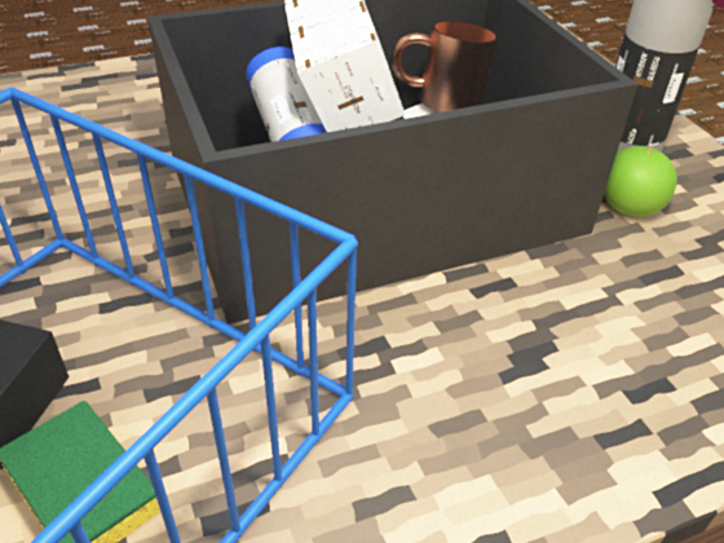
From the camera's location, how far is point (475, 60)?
27.98 inches

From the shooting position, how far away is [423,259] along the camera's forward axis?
675mm

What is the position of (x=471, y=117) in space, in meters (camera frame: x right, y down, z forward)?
(0.088, -0.125, 0.584)

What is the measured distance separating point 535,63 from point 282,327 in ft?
1.25

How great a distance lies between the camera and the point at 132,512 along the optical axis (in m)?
0.48

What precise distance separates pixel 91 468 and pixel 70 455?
2.0cm

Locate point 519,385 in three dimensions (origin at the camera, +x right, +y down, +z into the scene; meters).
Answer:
(0.129, 0.094, 0.595)

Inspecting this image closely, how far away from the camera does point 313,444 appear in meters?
0.54

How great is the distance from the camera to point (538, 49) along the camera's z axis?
73.9cm

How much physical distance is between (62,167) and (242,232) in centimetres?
37.8

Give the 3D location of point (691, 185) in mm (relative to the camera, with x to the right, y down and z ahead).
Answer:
(372, -97, 811)

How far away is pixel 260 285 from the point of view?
24.44 inches

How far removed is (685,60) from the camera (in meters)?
0.73

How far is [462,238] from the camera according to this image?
2.216 ft

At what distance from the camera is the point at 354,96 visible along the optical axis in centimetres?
61.8

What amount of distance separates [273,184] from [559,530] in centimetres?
32.5
